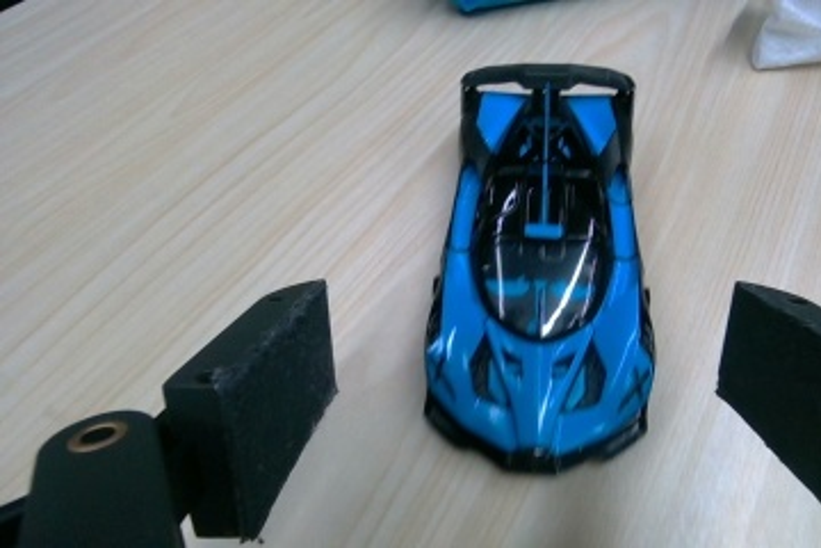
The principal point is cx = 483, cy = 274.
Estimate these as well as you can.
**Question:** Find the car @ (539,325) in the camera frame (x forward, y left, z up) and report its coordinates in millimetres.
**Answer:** (146, -16, -15)

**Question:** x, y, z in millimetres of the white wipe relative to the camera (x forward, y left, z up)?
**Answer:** (235, -160, 117)

